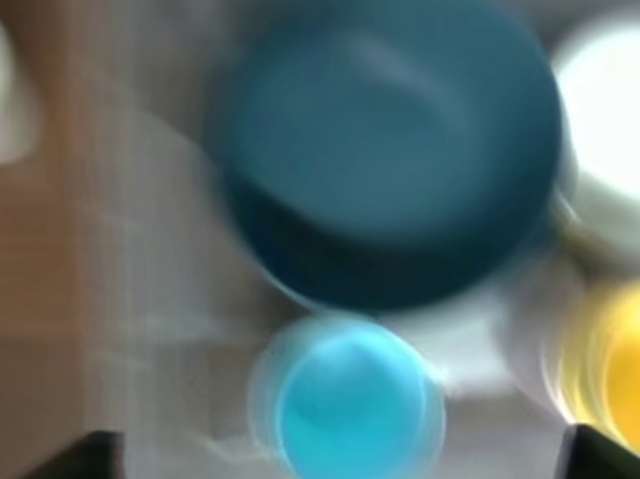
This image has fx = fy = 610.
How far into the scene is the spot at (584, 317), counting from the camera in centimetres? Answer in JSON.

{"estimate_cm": 29.5}

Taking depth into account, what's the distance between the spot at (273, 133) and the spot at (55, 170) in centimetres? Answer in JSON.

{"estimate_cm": 13.6}

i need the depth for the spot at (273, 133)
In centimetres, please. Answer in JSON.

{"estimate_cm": 31.4}

